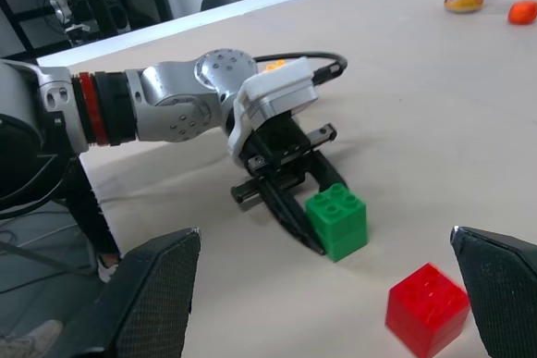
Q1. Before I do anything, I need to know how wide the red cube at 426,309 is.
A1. 1.7 in

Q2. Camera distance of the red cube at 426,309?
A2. 7.0 in

